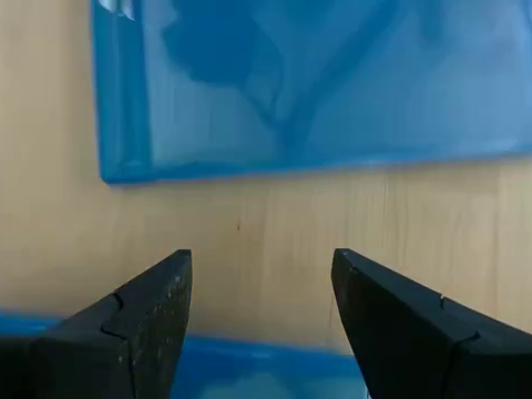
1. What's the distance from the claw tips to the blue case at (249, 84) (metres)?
around 0.067 meters
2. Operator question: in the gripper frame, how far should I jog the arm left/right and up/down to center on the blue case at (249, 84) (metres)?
right 0.001 meters; up 0.051 meters
